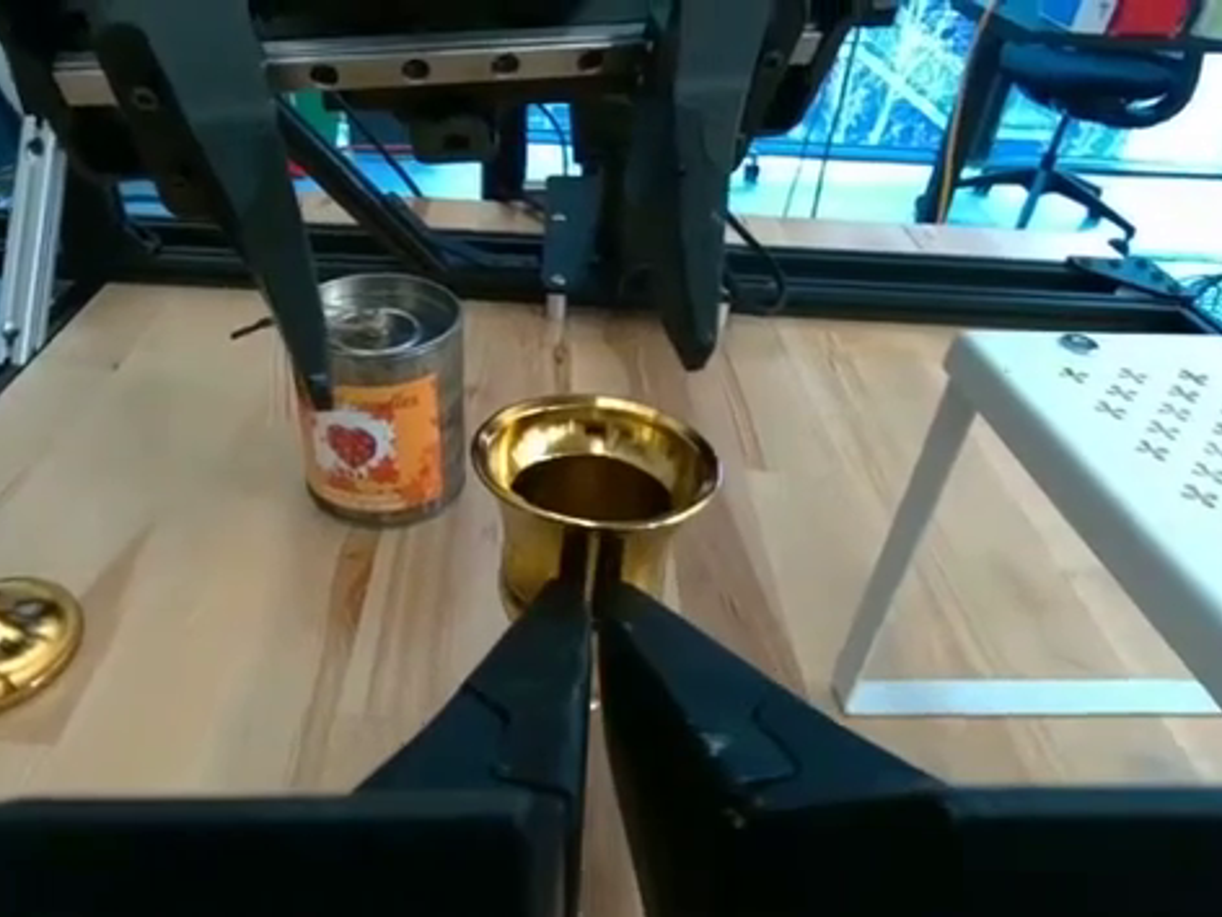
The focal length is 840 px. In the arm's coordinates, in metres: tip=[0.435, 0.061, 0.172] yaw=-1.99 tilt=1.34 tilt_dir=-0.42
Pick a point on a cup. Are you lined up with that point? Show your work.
Cup: at (591, 493)
Spot straight below the gripper: (605, 608)
Offset right in the picture ≈ -0.001 m
Offset up in the picture ≈ 0.017 m
Picture right, in the arm's axes = (cos(yaw), sin(yaw)) = (cos(-1.99), sin(-1.99)) = (-0.407, -0.913)
Picture up, in the arm's axes = (-sin(yaw), cos(yaw)) = (0.913, -0.407)
Move = offset right × picture right + offset up × picture up = -0.001 × (-0.407, -0.913) + 0.017 × (0.913, -0.407) = (0.016, -0.006) m
New position = tip + move = (0.435, 0.061) + (0.016, -0.006) = (0.451, 0.055) m
Length of the move = √(0.016² + (-0.006)²) = 0.017 m
Lined up (within 0.02 m)? 0.017 < 0.02, so yes
